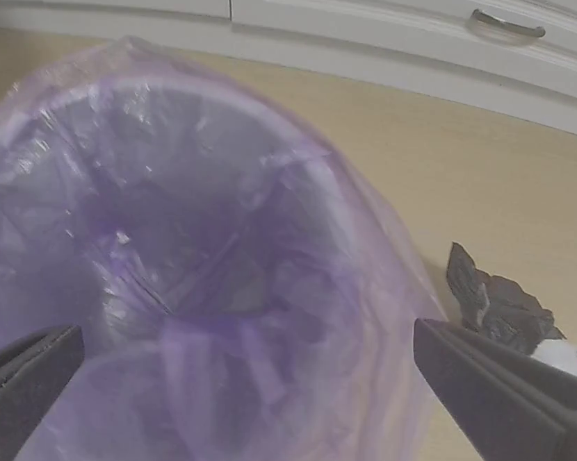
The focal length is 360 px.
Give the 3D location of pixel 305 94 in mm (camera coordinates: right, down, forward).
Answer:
(30, -210, 538)

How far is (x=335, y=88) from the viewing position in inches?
21.68

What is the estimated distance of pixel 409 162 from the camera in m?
0.491

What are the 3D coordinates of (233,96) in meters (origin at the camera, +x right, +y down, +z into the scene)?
(-0.031, -0.075, 0.193)

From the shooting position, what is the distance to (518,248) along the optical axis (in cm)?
44.0

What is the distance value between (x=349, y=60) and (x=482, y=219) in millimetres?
308

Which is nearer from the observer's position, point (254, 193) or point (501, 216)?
point (254, 193)

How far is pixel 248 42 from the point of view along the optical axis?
0.530 m

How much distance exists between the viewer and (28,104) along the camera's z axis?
0.175 meters

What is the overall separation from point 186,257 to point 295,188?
0.119 metres

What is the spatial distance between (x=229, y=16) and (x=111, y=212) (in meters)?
0.402

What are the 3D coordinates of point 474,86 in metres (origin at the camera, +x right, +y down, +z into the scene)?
(0.304, -0.215, 0.516)

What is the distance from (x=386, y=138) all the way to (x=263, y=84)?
0.213m

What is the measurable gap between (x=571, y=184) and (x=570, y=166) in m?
0.039

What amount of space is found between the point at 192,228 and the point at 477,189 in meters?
0.404

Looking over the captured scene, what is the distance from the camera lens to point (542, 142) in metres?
0.535

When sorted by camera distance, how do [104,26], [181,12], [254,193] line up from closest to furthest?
1. [254,193]
2. [181,12]
3. [104,26]

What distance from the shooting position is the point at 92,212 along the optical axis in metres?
0.234

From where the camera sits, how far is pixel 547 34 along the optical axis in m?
0.399

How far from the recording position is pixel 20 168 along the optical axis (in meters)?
0.184

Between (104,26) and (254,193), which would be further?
(104,26)

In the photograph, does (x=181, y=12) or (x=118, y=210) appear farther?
(x=181, y=12)

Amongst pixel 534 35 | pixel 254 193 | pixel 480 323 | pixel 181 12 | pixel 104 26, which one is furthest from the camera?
pixel 104 26
